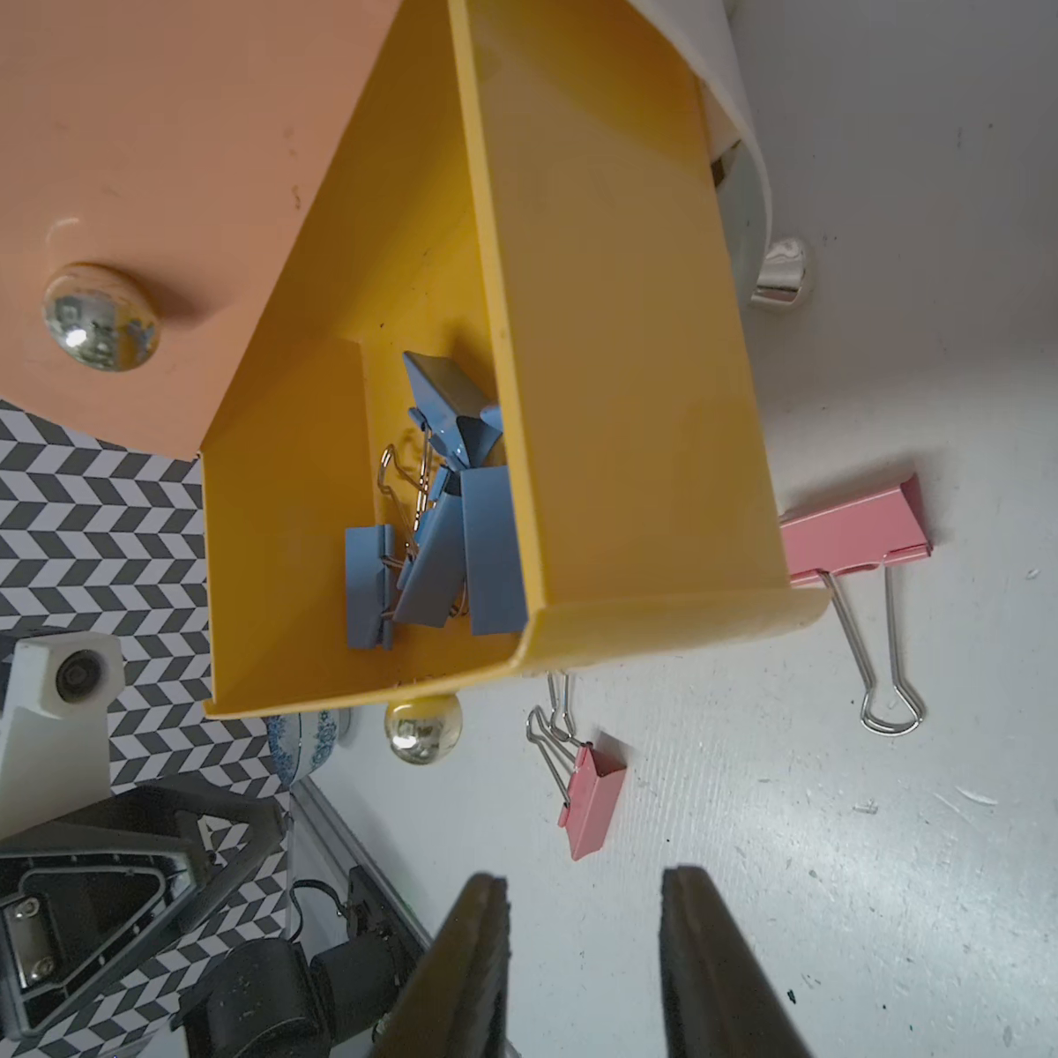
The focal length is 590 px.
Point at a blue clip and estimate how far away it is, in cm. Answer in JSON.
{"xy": [452, 409], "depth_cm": 19.7}
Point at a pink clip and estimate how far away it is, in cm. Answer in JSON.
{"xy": [864, 534], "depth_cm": 19.6}
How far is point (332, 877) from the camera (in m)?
0.576
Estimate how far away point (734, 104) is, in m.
0.108
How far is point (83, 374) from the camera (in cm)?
17.2
